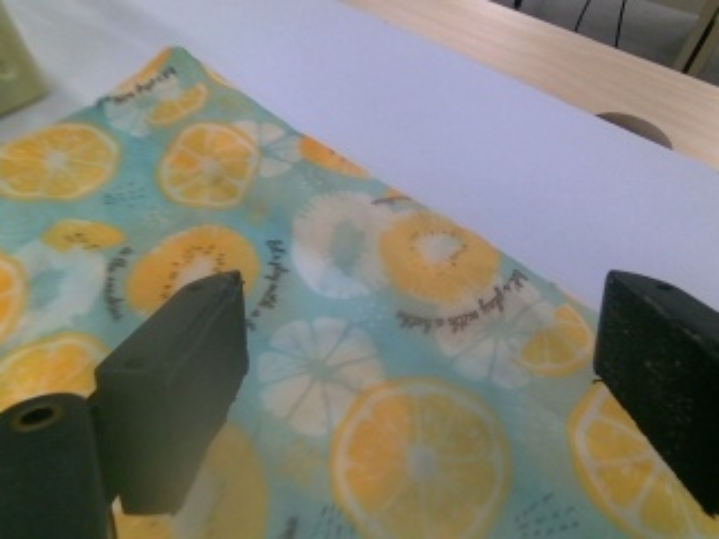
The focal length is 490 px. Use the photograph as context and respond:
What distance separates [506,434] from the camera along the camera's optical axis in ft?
0.477

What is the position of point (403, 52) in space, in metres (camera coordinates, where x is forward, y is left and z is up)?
(0.271, -0.025, 0.121)

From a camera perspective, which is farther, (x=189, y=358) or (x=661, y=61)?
(x=661, y=61)

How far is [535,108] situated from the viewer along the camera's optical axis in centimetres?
23.7

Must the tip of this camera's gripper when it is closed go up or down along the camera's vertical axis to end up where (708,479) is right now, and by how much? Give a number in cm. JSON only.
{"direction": "down", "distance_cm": 2.4}

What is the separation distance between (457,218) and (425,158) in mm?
37

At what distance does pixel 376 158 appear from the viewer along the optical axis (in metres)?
0.221

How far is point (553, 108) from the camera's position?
0.780ft

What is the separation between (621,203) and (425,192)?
0.082 meters

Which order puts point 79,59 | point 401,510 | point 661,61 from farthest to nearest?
point 661,61
point 79,59
point 401,510

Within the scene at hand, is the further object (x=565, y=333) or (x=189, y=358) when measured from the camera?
(x=565, y=333)

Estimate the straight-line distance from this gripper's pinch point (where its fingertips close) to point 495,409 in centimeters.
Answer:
6.0

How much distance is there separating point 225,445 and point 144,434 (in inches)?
3.47

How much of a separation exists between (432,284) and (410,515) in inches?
3.03

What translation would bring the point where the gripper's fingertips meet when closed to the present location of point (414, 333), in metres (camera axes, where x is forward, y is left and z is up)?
(0.055, -0.006, -0.016)

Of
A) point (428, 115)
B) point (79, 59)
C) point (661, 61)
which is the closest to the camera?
point (428, 115)

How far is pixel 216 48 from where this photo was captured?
284 millimetres

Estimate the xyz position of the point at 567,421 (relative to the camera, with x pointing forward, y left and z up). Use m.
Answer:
(0.146, -0.063, -0.046)

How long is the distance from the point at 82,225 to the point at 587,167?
217mm

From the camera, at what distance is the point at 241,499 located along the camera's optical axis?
14.1cm

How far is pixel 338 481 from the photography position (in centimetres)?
14.2

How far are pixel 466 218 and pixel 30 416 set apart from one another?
0.539 feet

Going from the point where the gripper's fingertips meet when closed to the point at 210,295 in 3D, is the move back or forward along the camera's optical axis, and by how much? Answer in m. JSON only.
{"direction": "back", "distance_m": 0.024}

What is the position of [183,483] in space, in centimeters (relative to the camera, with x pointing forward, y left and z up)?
(7.3, 2.6, -3.2)

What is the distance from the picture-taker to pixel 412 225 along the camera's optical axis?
19.4 centimetres

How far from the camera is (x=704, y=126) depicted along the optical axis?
264mm

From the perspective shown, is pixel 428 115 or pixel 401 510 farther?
pixel 428 115
